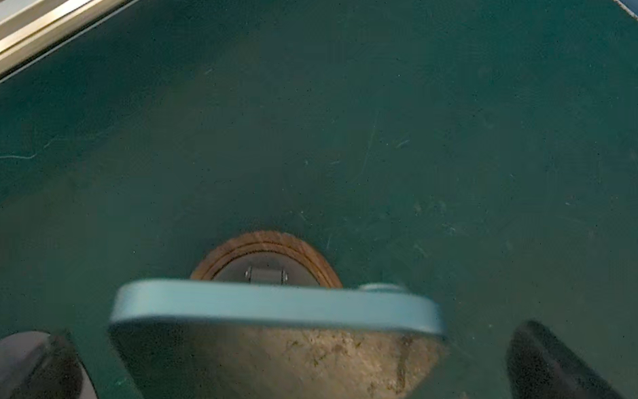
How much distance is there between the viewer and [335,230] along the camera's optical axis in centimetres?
27.3

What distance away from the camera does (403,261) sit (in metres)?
0.274

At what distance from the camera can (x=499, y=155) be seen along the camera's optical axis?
292 millimetres

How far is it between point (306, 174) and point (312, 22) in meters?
0.100

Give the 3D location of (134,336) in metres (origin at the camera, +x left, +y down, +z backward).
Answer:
(0.038, 0.025, -0.098)

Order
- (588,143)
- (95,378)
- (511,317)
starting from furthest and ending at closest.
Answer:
(588,143), (511,317), (95,378)

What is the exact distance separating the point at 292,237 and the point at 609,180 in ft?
0.641

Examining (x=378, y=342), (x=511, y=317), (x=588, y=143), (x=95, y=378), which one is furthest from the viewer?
(x=588, y=143)

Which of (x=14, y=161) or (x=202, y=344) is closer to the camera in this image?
(x=202, y=344)

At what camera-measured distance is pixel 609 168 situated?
0.974 ft

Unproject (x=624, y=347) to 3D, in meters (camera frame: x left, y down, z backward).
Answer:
(-0.160, 0.069, -0.277)

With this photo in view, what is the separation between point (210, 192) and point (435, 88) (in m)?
0.156

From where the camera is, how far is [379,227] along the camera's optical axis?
0.906ft

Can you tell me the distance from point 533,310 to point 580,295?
0.029 m

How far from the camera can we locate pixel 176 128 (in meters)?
0.276

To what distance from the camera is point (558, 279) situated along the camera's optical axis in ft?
0.920

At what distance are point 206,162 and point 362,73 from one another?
11.4cm

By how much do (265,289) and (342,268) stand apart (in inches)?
6.96

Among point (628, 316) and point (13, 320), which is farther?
point (628, 316)

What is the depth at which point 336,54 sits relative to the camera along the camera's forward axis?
296 millimetres

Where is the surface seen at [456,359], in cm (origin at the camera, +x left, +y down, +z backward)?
(-7.0, 7.4, -26.8)

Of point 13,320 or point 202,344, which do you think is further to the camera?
point 13,320

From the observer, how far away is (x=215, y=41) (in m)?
0.290
